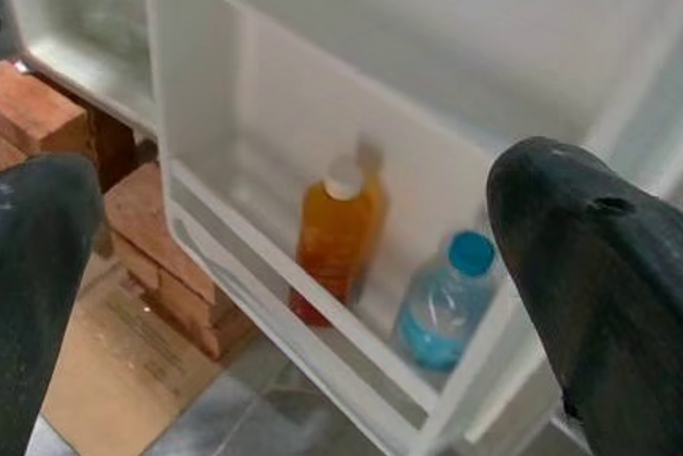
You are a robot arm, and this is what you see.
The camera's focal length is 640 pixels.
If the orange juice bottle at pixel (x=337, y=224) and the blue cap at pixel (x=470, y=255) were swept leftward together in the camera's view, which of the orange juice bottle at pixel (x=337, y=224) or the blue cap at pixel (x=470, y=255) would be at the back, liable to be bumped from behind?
The blue cap

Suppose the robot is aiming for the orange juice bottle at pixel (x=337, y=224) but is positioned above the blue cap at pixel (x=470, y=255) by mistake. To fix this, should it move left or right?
Left

